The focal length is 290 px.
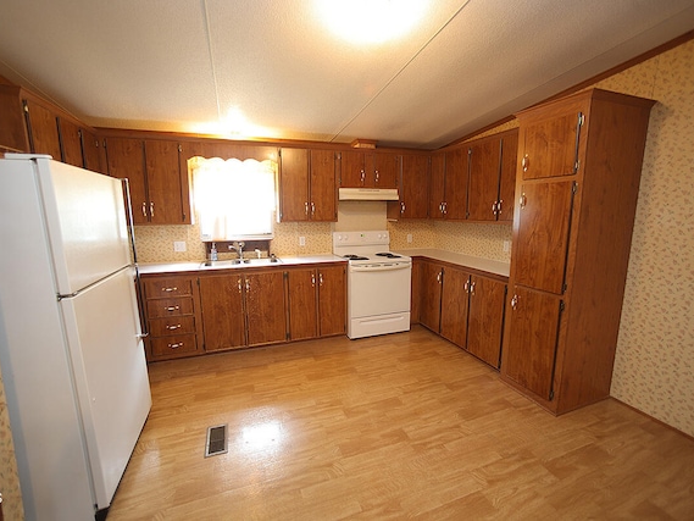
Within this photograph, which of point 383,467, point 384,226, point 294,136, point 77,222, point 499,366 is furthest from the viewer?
point 384,226

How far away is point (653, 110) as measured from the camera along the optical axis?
2072 millimetres

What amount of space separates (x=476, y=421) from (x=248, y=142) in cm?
351

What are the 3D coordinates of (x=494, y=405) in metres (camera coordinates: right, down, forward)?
(1.20, 1.17, 2.35)

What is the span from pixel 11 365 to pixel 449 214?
390 cm

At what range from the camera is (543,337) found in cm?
230

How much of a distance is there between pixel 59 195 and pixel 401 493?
2.25 meters

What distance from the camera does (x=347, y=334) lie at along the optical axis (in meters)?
3.72

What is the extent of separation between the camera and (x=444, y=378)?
108 inches

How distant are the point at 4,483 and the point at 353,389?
200 centimetres

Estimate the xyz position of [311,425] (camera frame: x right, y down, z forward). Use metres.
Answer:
(-0.26, 1.21, 2.16)

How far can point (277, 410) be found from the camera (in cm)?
233

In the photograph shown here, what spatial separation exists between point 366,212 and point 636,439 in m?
3.38

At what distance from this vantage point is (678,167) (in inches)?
77.0

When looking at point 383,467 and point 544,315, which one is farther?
point 544,315

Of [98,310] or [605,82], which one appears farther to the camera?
[605,82]

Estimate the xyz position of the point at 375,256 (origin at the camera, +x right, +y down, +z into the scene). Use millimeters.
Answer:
(379, -49, 3922)

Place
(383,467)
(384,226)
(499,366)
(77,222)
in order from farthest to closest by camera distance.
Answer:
(384,226)
(499,366)
(383,467)
(77,222)

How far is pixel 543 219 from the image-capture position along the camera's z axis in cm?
223

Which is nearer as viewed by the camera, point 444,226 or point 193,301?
point 193,301

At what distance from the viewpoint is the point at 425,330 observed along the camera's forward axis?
3.91 meters

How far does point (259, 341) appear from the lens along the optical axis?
3.40 meters

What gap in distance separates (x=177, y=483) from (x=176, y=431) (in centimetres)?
49
